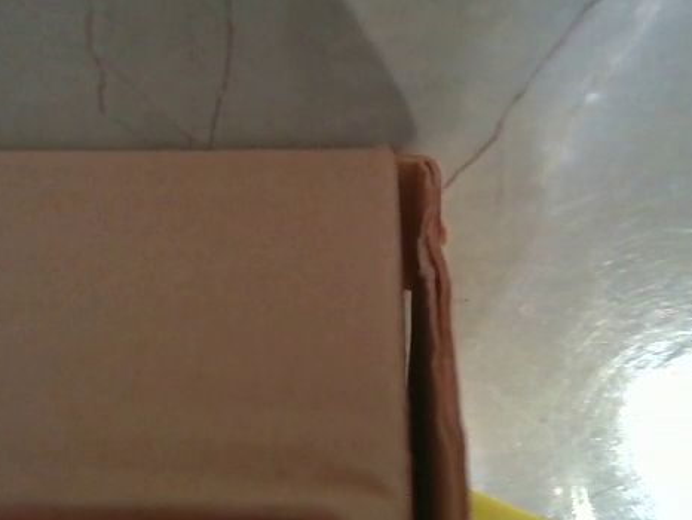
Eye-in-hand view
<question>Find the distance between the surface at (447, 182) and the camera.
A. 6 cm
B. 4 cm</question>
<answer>A</answer>
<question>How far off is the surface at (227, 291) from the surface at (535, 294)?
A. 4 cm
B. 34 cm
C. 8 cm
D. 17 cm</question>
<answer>A</answer>
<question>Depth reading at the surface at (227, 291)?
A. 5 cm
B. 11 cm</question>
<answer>A</answer>
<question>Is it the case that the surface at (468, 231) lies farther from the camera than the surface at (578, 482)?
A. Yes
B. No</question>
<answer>B</answer>
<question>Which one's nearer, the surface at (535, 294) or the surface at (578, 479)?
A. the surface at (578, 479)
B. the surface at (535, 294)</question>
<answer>B</answer>
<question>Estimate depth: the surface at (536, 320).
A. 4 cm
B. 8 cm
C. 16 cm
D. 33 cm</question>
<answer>B</answer>
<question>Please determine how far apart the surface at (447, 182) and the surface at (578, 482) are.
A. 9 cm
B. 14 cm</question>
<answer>A</answer>
